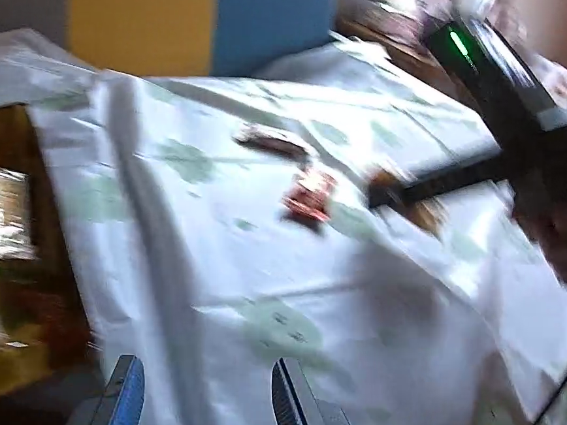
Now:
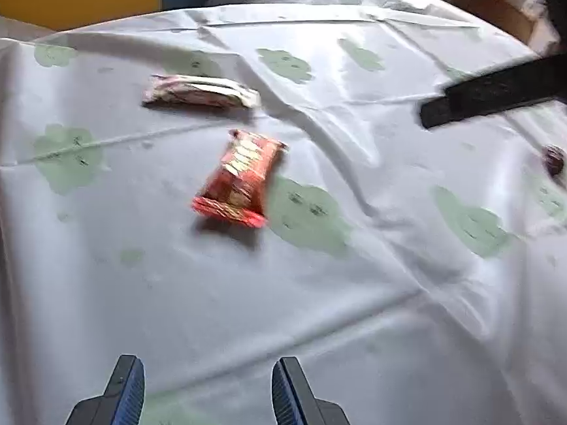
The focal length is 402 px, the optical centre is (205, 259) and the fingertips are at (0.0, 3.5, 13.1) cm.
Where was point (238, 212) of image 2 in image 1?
[311, 210]
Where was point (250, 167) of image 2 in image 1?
[317, 185]
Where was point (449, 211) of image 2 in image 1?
[443, 233]
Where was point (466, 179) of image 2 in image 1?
[456, 217]
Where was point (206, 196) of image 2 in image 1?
[289, 198]
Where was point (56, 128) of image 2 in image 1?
[173, 141]
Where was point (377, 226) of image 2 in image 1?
[396, 234]
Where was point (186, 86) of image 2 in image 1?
[267, 134]
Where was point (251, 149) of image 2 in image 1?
[316, 176]
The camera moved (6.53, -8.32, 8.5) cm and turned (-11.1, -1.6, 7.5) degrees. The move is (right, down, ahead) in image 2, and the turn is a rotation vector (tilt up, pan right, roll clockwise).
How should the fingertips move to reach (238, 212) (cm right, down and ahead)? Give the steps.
In image 1: (311, 210)
Lens distortion: small
Without the rotation = (311, 210) rotated by (11.1, 1.6, -7.5) degrees = (315, 112)
Parallax in y = 112 - 212 = -100 px
Pixels from centre = 112 - 259 = -147 px
Depth = (focal length · move down - pixels from centre · move ahead) / parallax = (402 · (-8.32) - (-147) · 8.5) / (-100) = (-3344.64 - (-1249.5)) / (-100) = -2095.14 / (-100) = 21.0 cm
Right of the camera = (x - centre x) · depth / focal length = (238 - 205) · 21.0 / 402 = 1.7 cm
Down from the camera = (y - centre y) · depth / focal length = (212 - 259) · 21.0 / 402 = -2.5 cm
From the fingertips = (right, down, depth) - fingertips = (1.7, -2.5, 21.0) - (0.0, 3.5, 13.1) = (1.7, -6.0, 7.9) cm
Between the fingers? no
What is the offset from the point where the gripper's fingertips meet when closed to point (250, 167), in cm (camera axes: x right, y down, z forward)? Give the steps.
In image 1: (317, 185)
Lens distortion: small
Without the rotation = (317, 185) rotated by (11.1, 1.6, -7.5) degrees = (320, 83)
Parallax in y = 83 - 167 = -84 px
Pixels from centre = 83 - 259 = -176 px
Depth = (focal length · move down - pixels from centre · move ahead) / parallax = (402 · (-8.32) - (-176) · 8.5) / (-84) = (-3344.64 - (-1496)) / (-84) = -1848.64 / (-84) = 22.0 cm
Right of the camera ≈ 2.5 cm
Down from the camera ≈ -5.2 cm
From the fingertips = (right, down, depth) - fingertips = (2.5, -5.2, 22.0) - (0.0, 3.5, 13.1) = (2.5, -8.7, 8.9) cm
Between the fingers? no
